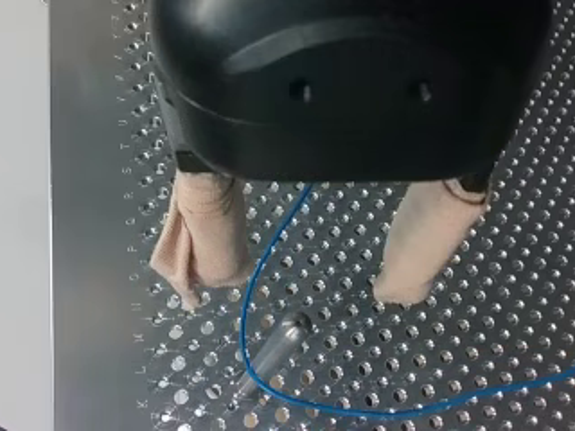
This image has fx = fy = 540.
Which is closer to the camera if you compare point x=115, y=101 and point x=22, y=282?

point x=22, y=282

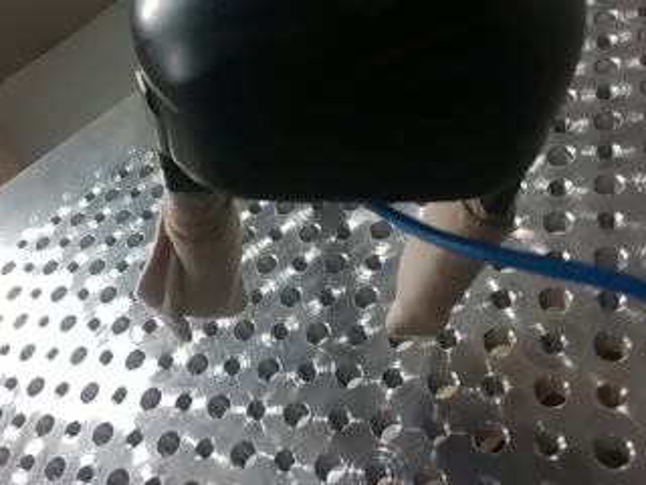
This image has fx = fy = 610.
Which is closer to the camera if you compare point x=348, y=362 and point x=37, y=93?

point x=348, y=362

